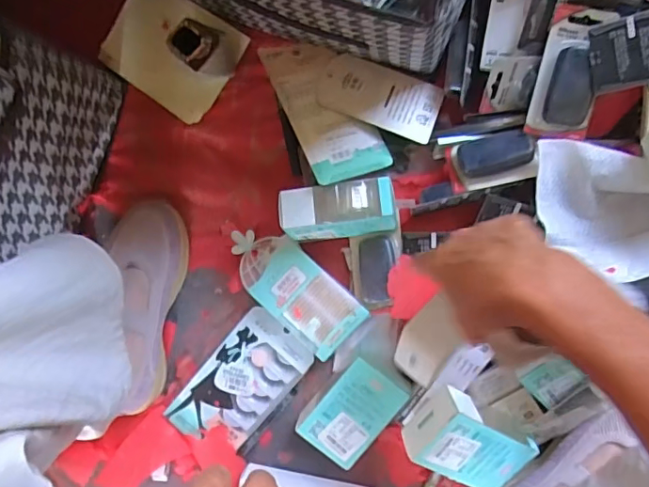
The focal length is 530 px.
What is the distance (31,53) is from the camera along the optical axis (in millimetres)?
449

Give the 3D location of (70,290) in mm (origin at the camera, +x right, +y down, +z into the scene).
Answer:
(-198, 37, 410)

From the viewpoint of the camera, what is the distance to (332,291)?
549mm

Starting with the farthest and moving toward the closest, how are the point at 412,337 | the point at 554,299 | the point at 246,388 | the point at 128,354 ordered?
the point at 246,388 → the point at 128,354 → the point at 412,337 → the point at 554,299

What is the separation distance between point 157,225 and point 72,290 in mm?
165

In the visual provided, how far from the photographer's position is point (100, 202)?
610mm

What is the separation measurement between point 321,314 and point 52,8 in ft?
1.385

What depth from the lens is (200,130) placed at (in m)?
0.585

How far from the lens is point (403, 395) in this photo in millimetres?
530

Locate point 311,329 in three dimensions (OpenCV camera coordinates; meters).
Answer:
(-0.013, 0.090, 0.552)

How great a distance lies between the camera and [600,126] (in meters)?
0.493

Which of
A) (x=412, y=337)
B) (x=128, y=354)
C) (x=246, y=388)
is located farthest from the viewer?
(x=246, y=388)

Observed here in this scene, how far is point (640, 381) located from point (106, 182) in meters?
0.552

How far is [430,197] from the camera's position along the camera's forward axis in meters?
0.521

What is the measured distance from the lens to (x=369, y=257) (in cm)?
54.5

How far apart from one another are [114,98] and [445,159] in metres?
0.368

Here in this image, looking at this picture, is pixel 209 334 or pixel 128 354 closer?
pixel 128 354

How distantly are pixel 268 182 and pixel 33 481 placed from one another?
359mm

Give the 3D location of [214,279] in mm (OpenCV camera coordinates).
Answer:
(-125, 41, 600)

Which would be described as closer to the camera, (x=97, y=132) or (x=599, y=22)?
(x=599, y=22)

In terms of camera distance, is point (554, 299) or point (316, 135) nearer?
point (554, 299)

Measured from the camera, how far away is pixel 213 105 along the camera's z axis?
1.904ft

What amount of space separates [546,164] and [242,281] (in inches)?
12.48
